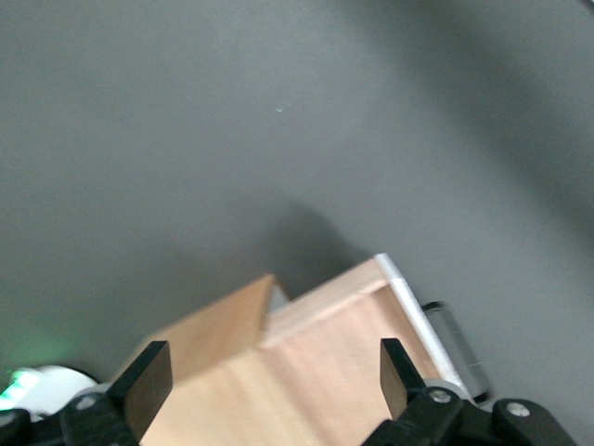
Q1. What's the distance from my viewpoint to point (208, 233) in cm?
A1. about 57.4 centimeters

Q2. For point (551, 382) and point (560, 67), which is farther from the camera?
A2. point (551, 382)

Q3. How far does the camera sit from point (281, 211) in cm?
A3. about 55.7 centimeters

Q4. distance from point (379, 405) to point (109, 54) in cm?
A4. about 62.1 centimeters

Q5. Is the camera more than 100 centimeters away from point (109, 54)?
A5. no

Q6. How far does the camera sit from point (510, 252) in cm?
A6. about 55.8 centimeters

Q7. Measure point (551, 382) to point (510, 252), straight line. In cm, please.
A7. about 26.4 centimeters

